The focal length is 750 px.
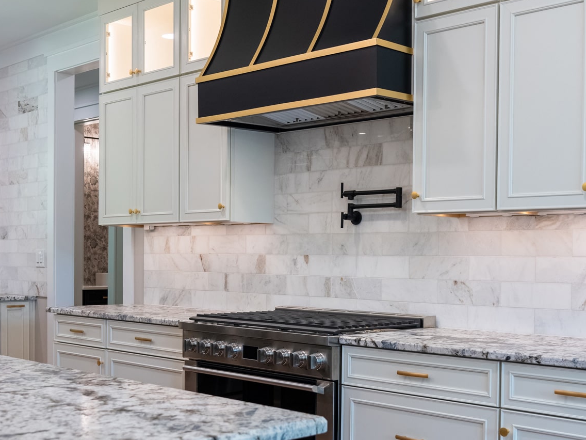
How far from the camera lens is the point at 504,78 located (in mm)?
2881

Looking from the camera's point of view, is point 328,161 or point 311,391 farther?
point 328,161

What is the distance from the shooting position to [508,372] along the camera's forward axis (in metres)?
2.54

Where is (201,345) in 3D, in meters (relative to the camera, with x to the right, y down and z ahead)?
(-0.43, 0.58, 3.52)

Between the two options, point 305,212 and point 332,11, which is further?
point 305,212

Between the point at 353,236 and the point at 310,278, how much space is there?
14.4 inches

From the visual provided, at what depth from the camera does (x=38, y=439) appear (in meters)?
1.26

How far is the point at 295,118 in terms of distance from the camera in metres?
3.72

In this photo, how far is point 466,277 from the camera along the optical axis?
333 centimetres

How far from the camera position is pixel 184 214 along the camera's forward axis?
13.8ft

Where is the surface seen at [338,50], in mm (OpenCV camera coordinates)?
(190, -704, 3124)

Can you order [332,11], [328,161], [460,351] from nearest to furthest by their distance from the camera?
1. [460,351]
2. [332,11]
3. [328,161]

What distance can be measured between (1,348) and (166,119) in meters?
2.62

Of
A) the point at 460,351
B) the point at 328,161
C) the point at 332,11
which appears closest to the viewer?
the point at 460,351

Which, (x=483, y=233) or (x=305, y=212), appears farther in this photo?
(x=305, y=212)

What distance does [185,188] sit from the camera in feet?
13.8

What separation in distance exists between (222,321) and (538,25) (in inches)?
72.5

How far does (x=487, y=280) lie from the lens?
3.26m

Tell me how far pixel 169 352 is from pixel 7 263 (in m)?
2.96

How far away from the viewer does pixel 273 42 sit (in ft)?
11.5

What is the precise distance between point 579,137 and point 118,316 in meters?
2.58

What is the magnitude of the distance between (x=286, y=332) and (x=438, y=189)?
0.86m

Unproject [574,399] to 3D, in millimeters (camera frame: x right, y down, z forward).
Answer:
(894, 570, 2378)
